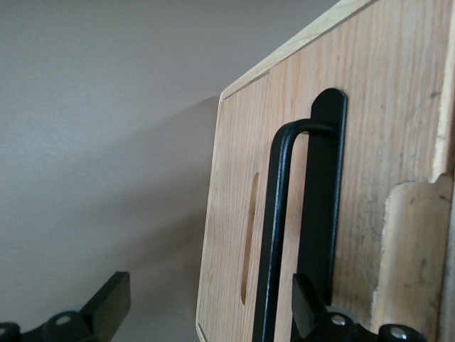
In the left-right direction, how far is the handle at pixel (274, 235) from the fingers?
Right 0.035m.
